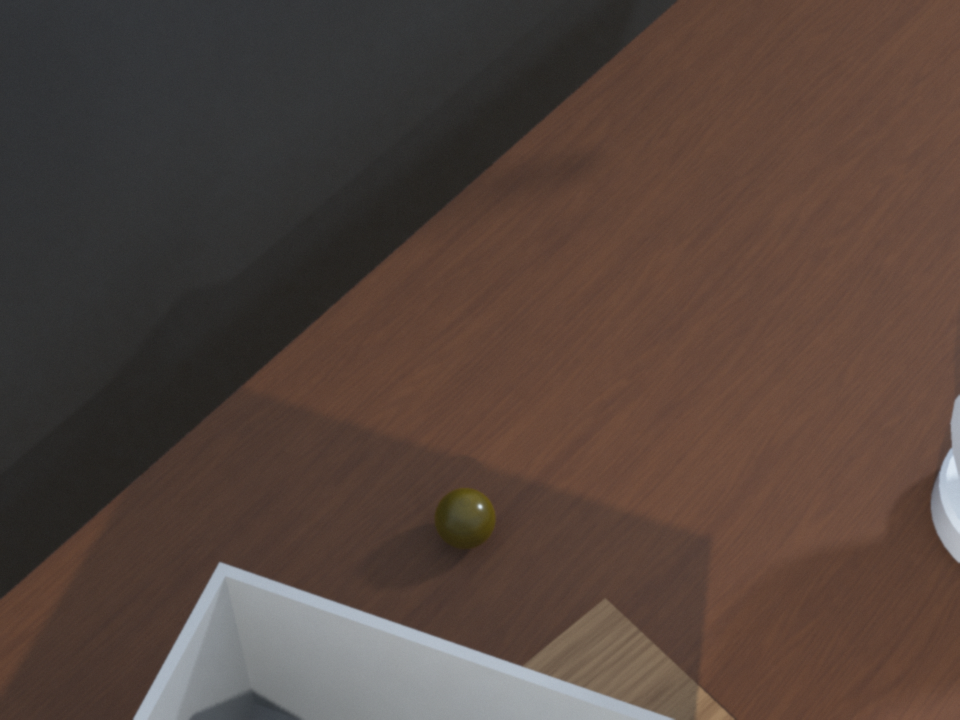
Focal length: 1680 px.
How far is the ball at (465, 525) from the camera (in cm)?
114.8
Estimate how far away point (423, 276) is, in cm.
134.2
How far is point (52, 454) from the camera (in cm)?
145.1
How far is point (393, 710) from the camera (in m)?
1.036
